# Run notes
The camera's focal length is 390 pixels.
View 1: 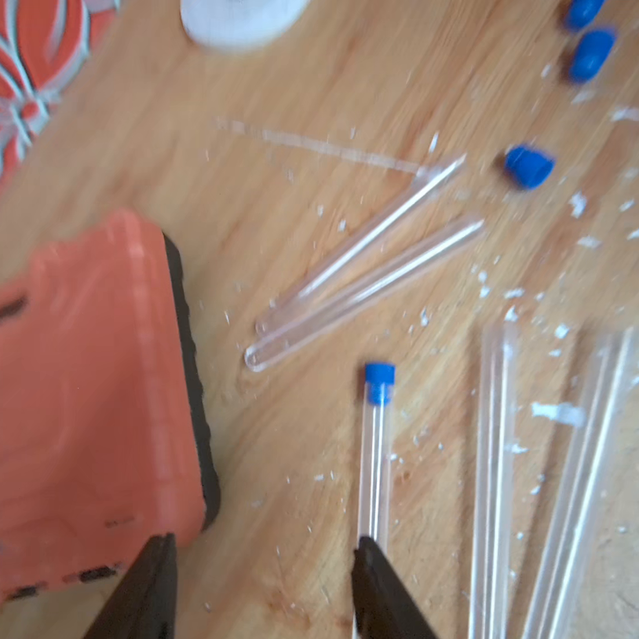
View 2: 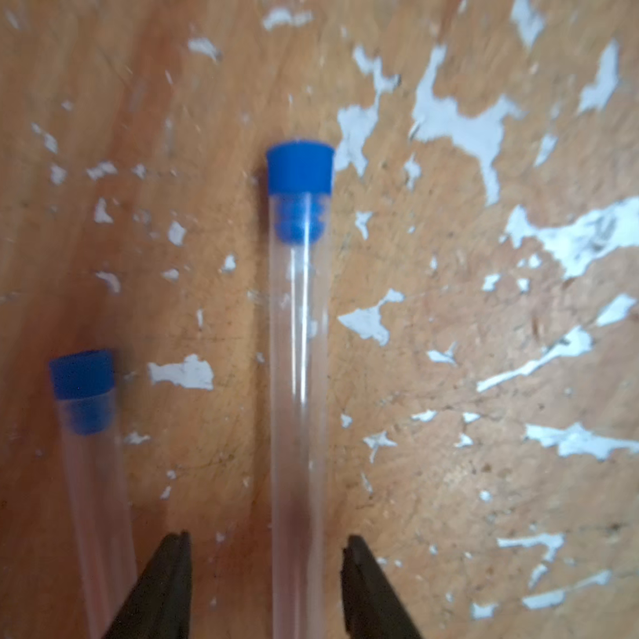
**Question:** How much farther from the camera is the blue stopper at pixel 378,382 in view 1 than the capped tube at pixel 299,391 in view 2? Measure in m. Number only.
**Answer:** 0.098

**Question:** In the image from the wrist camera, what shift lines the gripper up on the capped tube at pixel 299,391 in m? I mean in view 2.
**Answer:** 0.008 right, 0.026 up

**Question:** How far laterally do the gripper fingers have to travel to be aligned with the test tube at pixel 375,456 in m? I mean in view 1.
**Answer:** 0.057 right

